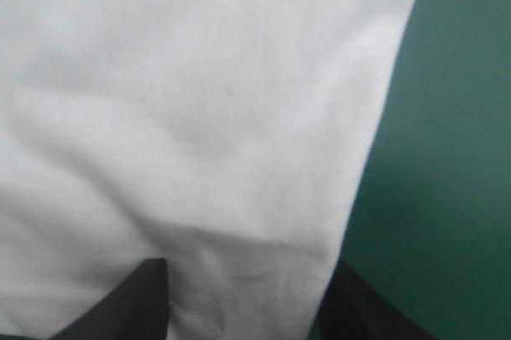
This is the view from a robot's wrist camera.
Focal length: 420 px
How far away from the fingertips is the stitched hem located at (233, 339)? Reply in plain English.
The stitched hem located at (233, 339) lies roughly 15 millimeters from the fingertips.
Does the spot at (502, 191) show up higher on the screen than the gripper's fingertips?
Yes.
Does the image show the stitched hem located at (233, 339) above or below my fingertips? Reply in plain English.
In the image, the stitched hem located at (233, 339) is below the fingertips.
